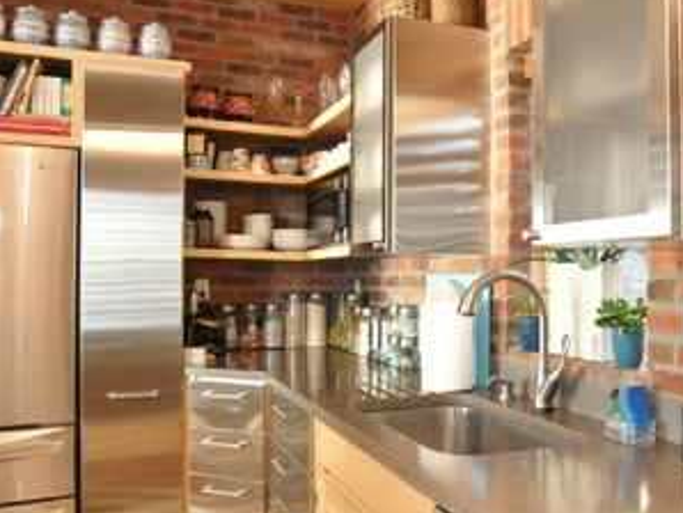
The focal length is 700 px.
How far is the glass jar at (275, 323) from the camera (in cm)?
353.9
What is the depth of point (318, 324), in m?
3.580
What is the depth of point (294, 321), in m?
3.572
